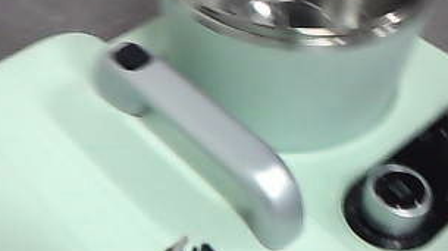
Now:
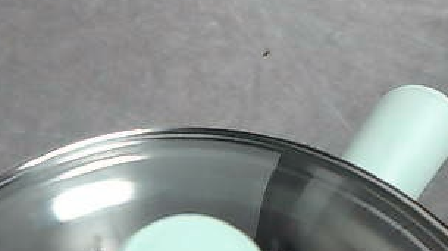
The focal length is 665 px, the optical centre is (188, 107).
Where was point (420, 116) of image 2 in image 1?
out of view
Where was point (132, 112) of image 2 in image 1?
out of view
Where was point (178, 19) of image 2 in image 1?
out of view
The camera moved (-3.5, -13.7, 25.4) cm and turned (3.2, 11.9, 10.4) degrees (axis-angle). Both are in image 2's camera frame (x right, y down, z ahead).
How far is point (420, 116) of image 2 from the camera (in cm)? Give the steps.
Same point in image 1: out of view, so can't triangulate
Depth by eye: about 24.4 cm
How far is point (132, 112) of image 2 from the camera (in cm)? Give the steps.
Same point in image 1: out of view, so can't triangulate
Depth by eye: about 41.6 cm
